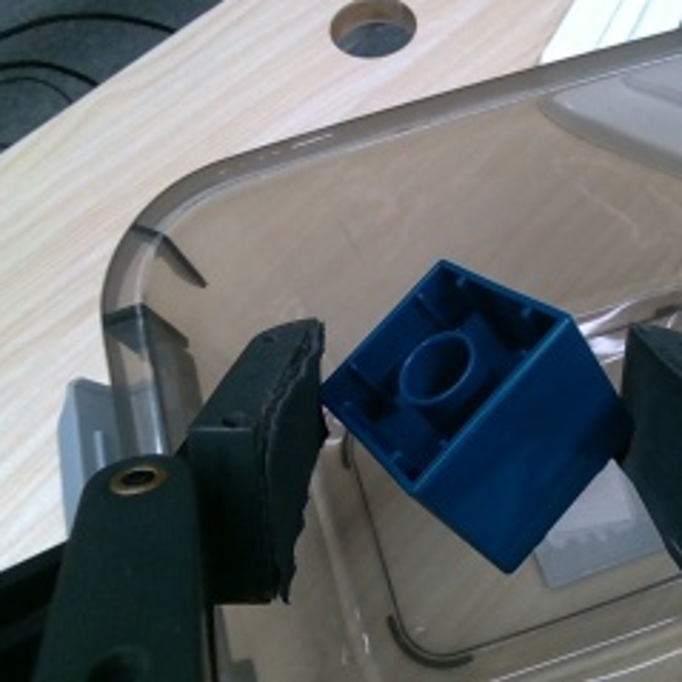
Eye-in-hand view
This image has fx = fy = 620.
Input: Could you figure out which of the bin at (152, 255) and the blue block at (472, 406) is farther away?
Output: bin
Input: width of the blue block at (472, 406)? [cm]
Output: 4
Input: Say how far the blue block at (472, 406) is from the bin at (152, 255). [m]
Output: 0.09
